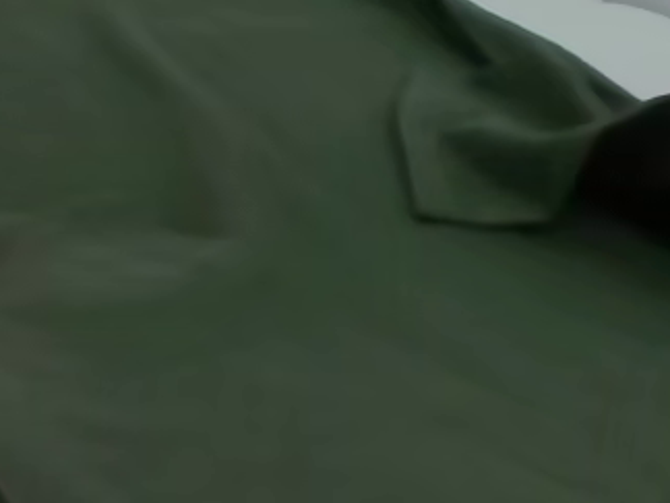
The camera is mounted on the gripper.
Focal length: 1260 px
point (x=590, y=332) depth value: 40.0 centimeters
point (x=408, y=214)-point (x=94, y=427) closer to camera: Point (x=94, y=427)
point (x=608, y=208) distance from viewpoint: 49.6 centimeters
point (x=168, y=9) observed depth: 61.2 centimeters
point (x=168, y=9) to point (x=94, y=427) dist: 36.8 centimeters
point (x=606, y=241) → point (x=439, y=234) length: 7.5 centimeters
